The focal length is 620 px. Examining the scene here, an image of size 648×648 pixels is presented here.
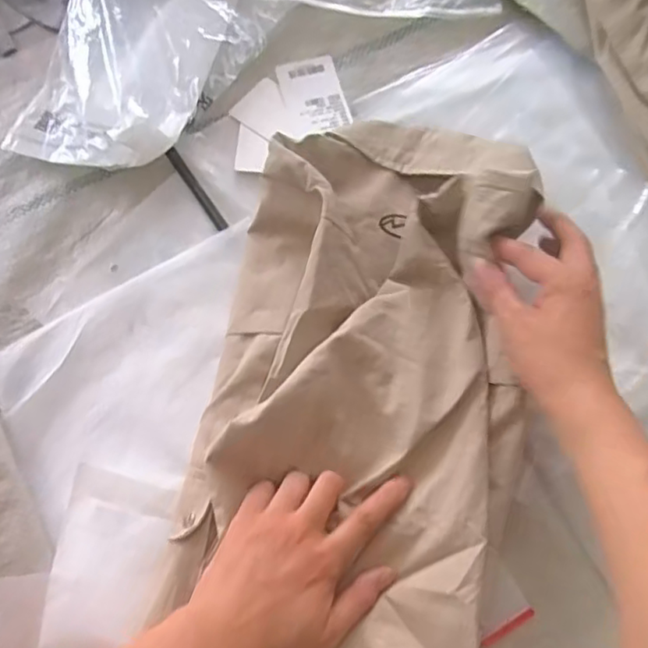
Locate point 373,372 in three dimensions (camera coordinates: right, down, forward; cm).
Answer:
(4.1, 4.0, 51.3)

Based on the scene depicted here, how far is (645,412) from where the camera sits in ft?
1.683

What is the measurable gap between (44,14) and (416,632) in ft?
2.409

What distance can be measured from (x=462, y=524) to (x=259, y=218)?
1.069 feet

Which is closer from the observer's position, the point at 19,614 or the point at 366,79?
the point at 19,614

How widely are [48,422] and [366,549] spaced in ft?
0.973

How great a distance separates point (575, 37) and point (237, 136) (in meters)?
0.370

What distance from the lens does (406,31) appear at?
2.252 feet

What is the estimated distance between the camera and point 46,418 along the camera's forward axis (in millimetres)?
548

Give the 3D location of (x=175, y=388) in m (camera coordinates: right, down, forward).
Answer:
(-0.135, 0.059, 0.563)

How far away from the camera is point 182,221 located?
614 millimetres

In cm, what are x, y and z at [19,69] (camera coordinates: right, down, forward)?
(-33.4, -27.8, 68.3)

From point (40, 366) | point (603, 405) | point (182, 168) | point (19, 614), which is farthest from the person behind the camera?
point (182, 168)

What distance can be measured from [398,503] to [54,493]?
0.949 ft

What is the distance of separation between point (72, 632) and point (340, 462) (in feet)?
0.807

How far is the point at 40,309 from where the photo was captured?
590 millimetres

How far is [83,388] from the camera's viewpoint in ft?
1.832

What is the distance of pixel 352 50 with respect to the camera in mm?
684

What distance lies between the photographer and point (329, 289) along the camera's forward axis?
52.7 centimetres

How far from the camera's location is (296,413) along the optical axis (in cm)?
49.4

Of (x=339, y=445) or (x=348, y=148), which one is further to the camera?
(x=348, y=148)

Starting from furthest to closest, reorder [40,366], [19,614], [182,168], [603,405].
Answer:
[182,168] > [40,366] > [19,614] > [603,405]
